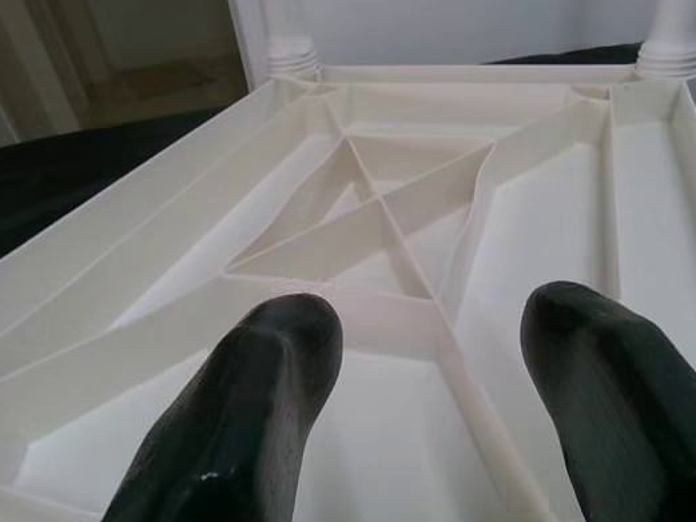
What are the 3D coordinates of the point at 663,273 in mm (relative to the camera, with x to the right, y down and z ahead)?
(111, 4, 186)

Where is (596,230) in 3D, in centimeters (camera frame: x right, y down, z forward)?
(10.4, -1.3, 22.2)

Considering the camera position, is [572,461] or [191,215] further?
[191,215]

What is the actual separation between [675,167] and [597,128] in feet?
0.18

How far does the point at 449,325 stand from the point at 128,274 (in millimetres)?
143

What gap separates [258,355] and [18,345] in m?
0.16

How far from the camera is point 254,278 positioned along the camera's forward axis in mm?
210

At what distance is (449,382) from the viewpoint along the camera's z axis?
164 millimetres

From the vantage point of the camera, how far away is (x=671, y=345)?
0.226ft

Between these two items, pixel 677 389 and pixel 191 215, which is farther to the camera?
pixel 191 215

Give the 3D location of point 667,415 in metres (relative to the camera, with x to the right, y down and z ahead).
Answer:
(0.036, 0.017, 0.058)

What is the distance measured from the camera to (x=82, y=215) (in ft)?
0.81

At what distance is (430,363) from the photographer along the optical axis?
0.17 metres

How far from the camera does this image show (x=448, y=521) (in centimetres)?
13.1

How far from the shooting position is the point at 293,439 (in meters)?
0.08

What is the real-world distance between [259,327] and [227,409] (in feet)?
0.06

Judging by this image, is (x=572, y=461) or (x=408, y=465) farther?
(x=408, y=465)

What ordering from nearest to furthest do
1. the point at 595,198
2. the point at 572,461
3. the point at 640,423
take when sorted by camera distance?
the point at 640,423, the point at 572,461, the point at 595,198

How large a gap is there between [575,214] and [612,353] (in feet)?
0.59

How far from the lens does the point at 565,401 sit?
0.08m

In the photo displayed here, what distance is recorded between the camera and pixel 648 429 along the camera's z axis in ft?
0.20

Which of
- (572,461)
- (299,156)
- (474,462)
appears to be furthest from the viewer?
(299,156)
